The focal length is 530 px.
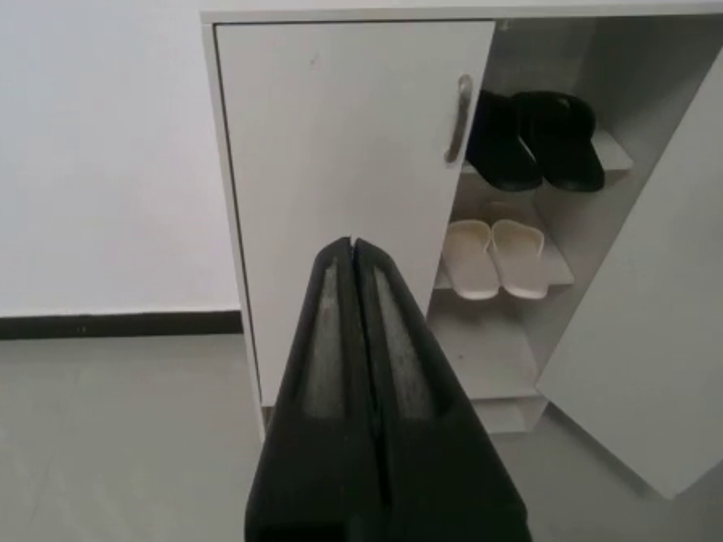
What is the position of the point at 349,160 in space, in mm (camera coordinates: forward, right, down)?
(624, -16, -129)

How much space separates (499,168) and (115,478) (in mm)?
921

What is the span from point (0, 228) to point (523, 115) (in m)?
0.98

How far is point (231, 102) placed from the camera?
1.791 ft

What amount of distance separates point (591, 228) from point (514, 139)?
0.734 feet

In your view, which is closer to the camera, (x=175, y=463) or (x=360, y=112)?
(x=360, y=112)

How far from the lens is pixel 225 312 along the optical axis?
47.92 inches

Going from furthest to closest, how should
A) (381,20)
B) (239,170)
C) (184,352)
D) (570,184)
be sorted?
(184,352)
(570,184)
(239,170)
(381,20)

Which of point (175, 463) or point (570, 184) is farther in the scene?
point (175, 463)

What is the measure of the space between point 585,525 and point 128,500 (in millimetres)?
888

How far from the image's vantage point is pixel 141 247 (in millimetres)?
1065

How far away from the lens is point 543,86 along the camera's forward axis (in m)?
0.94

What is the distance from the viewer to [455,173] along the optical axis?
2.162 feet

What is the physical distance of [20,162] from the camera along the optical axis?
2.945 ft

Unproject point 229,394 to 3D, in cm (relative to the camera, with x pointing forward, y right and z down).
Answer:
(116.7, -29.7, 27.7)

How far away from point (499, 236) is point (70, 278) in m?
0.89

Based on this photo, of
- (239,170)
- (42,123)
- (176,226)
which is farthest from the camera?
(176,226)

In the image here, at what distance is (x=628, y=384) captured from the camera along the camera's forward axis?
892 mm

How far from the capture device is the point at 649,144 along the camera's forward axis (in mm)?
748

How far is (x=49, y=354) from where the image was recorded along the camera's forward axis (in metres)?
1.19

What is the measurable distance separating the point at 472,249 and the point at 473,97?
15.77 inches

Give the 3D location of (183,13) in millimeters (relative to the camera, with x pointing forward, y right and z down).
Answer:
(773, -267, -384)

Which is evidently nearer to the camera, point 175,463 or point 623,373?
point 623,373
